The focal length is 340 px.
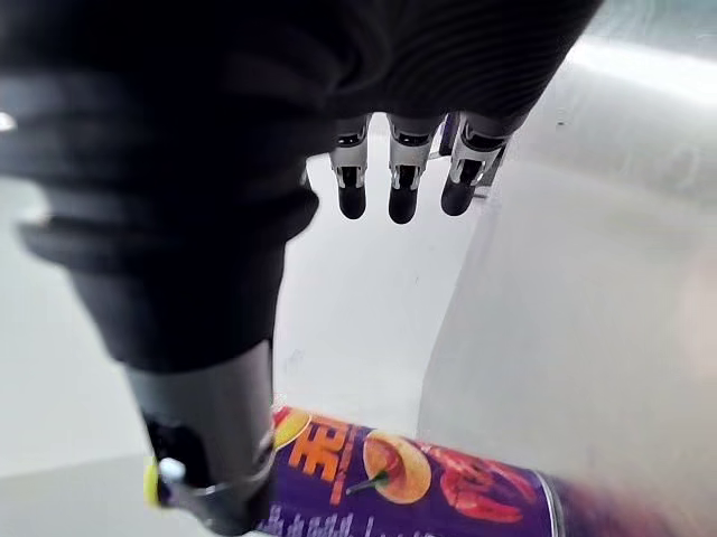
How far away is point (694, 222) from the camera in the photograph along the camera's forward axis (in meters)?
0.157

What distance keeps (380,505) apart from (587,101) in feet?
1.113

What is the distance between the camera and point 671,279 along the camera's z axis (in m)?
0.161

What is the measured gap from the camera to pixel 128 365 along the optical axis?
60 mm

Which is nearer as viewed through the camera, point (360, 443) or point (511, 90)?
point (511, 90)

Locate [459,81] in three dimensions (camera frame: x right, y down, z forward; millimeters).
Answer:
(24, -43, 73)

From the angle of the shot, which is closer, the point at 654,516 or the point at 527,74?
the point at 527,74

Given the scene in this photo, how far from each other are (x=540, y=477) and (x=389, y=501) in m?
0.093

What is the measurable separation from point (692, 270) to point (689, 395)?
56mm

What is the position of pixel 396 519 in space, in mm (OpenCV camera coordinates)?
(22, 112, 159)

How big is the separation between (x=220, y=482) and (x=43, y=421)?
2.282ft

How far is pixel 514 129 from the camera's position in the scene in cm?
10.9

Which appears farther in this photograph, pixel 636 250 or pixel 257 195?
pixel 636 250

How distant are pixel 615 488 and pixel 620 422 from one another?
3.1 centimetres

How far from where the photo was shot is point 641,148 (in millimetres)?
205

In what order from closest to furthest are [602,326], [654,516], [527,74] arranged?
[527,74]
[654,516]
[602,326]

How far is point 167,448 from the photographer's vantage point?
2.72 inches

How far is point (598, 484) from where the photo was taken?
0.568 ft

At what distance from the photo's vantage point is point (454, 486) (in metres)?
0.175

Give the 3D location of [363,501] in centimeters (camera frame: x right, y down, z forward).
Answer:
(0.7, 10.6, 16.3)

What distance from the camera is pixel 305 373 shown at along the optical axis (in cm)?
63.5

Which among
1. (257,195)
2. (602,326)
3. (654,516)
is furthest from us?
(602,326)

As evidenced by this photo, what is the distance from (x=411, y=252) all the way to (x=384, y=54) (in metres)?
0.630
